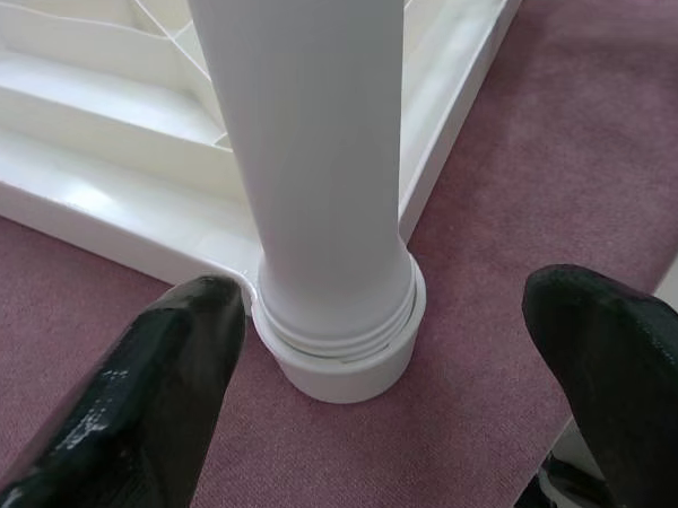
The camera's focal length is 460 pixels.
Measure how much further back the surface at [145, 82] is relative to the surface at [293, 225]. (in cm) 16.4
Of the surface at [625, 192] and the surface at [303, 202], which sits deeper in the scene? surface at [625, 192]
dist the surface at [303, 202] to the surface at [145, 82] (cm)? 21.9
